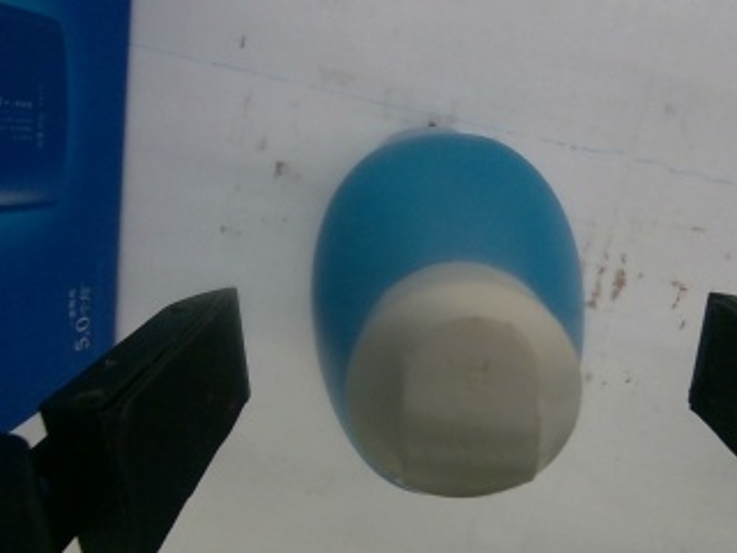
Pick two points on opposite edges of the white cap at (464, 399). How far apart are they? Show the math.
Actual span ≈ 3.3 cm
Edges: (464, 263), (464, 494)
Span in pixels = 494 - 263 = 231 px
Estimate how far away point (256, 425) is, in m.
0.29
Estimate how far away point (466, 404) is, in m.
0.06
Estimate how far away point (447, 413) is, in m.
0.06
